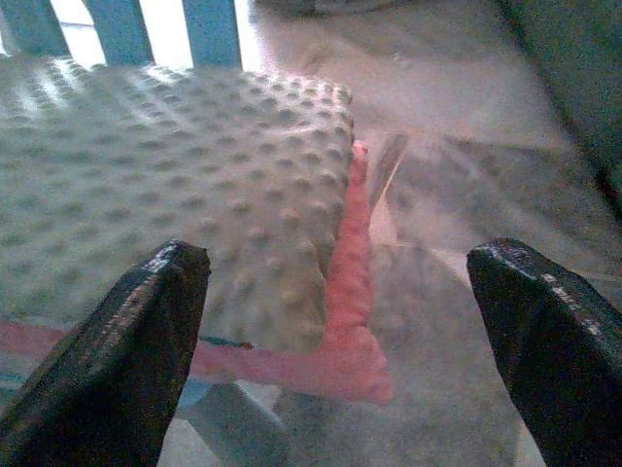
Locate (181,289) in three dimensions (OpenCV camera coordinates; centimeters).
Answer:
(-2.7, 1.2, 8.2)

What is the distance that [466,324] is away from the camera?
0.593 m

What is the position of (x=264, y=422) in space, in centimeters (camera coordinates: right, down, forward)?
(-5.0, 20.8, 42.4)

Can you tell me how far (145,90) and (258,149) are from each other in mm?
109

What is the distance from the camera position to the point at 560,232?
699 mm

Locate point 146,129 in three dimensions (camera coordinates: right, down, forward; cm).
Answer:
(-10.0, -6.0, 23.7)

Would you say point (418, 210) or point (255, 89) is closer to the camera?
point (255, 89)

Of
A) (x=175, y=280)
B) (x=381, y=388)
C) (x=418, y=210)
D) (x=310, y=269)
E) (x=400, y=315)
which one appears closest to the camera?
(x=175, y=280)

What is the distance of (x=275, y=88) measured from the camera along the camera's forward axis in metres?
0.291

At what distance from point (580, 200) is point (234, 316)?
31.11 inches

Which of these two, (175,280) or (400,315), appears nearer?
(175,280)

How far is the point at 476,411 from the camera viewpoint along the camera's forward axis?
1.708ft

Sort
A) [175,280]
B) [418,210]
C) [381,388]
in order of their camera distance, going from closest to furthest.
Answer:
[175,280] < [381,388] < [418,210]

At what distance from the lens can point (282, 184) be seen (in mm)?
210

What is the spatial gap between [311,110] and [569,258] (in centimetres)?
60.5

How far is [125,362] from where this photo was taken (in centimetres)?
6.1

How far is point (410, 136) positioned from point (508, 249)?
801 mm

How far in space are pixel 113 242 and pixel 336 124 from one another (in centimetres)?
15.2

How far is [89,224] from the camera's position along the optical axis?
197 millimetres

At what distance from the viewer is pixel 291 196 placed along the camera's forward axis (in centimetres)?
20.6

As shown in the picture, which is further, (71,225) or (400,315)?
(400,315)

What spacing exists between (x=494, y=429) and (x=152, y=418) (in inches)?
21.96

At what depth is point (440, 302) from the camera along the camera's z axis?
0.617 meters
